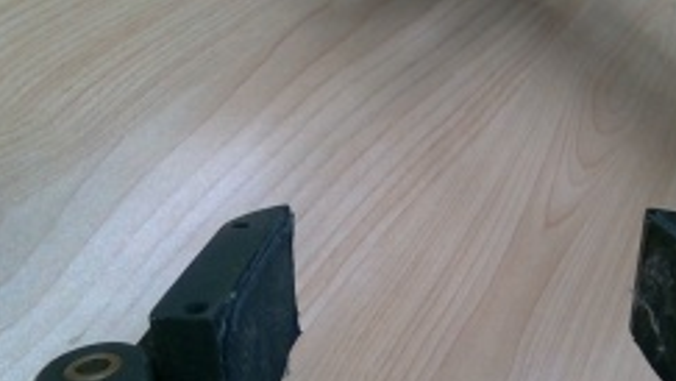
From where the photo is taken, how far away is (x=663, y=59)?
347mm

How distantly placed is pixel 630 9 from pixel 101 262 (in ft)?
1.097

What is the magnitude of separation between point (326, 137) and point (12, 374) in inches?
4.71

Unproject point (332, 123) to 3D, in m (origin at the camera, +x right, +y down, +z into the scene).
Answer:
(-0.001, -0.024, 0.223)

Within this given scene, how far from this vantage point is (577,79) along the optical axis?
0.301 metres

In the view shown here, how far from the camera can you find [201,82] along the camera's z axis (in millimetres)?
211

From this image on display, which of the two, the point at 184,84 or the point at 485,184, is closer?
the point at 184,84

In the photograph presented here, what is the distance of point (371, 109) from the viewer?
0.769ft

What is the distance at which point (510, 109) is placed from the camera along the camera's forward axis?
10.52 inches

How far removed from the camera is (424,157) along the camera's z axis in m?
0.233

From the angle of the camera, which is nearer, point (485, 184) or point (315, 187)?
point (315, 187)

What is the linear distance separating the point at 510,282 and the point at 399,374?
2.43 inches

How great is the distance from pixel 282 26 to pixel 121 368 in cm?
18.8

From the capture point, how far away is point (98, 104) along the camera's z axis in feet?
0.632

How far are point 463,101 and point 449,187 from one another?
0.048 m

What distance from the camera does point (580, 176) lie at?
0.865 feet

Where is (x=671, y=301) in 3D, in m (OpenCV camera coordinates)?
(0.052, 0.017, 0.088)

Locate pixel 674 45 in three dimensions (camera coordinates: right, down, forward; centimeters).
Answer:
(20.9, -9.0, 36.1)

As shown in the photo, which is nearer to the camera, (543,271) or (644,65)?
(543,271)

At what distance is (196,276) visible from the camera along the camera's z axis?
8.2 centimetres

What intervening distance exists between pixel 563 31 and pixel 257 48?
17.6cm

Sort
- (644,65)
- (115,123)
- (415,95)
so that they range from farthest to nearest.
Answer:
(644,65), (415,95), (115,123)

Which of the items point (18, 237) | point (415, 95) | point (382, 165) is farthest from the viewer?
point (415, 95)
